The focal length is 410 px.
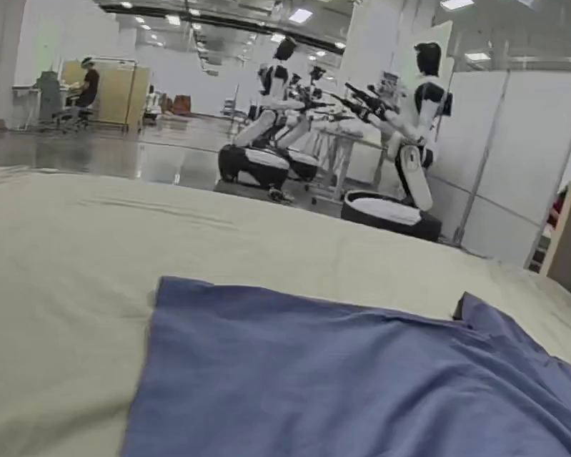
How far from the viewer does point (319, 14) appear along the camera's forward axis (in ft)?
26.767

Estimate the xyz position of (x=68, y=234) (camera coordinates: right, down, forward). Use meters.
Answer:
(-0.345, -0.004, 0.595)

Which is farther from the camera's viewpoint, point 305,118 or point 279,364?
point 305,118

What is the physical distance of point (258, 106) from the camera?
4113mm

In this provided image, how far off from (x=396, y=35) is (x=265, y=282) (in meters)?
6.603

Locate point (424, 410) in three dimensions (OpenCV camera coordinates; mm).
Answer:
(133, 164, 337)

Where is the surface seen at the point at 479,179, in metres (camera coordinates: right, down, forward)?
(1.820, -0.536, 3.615)

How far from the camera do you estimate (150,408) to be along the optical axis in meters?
0.266

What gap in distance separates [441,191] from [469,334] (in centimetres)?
397.6

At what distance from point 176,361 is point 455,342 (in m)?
0.386

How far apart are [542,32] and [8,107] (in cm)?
1072.3

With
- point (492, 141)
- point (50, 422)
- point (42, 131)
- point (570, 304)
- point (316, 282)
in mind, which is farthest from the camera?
point (42, 131)

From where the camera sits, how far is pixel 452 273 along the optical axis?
936mm

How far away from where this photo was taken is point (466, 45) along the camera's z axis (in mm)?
8190

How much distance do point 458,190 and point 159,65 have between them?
628.9 cm

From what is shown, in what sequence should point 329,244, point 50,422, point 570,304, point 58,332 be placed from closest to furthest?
point 50,422 → point 58,332 → point 329,244 → point 570,304

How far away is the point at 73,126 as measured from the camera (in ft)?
21.840

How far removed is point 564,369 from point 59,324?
0.710 meters

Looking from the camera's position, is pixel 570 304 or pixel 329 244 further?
pixel 570 304

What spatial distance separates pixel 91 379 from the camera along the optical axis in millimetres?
286

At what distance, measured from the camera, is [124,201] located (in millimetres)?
847

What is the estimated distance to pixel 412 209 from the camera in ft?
9.428
